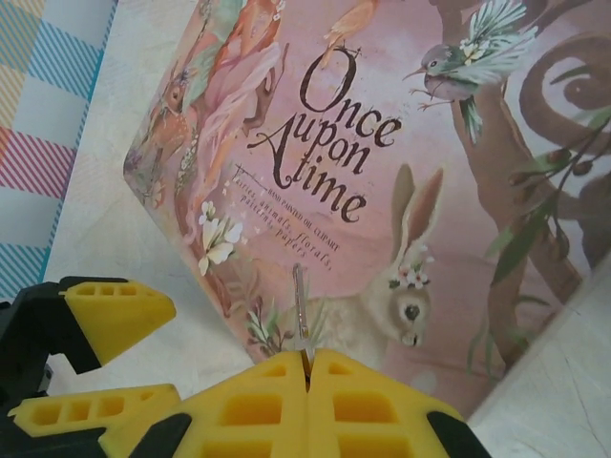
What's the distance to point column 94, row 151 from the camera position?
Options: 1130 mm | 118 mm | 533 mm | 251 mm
533 mm
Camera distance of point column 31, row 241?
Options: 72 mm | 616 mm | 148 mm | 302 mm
616 mm
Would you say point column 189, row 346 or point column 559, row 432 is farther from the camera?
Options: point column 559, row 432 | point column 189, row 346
point column 189, row 346
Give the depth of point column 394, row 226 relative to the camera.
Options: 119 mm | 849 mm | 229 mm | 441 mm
119 mm
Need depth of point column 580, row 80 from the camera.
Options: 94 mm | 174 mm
94 mm
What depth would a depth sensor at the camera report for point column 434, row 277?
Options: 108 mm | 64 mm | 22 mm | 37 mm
108 mm
